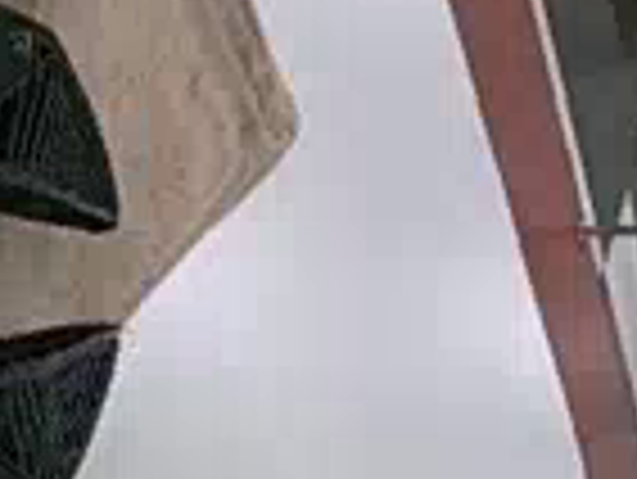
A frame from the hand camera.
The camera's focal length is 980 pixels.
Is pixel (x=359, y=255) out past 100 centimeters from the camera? No.
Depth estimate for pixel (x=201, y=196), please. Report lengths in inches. Close to 14.4 inches.
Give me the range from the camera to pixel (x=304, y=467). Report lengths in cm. Around 43.0 centimeters.
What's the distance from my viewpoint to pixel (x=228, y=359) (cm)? It's roughly 38.7 centimeters from the lens.
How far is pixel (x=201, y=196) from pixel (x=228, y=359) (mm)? Around 66 millimeters.
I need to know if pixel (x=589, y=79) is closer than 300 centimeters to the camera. No.
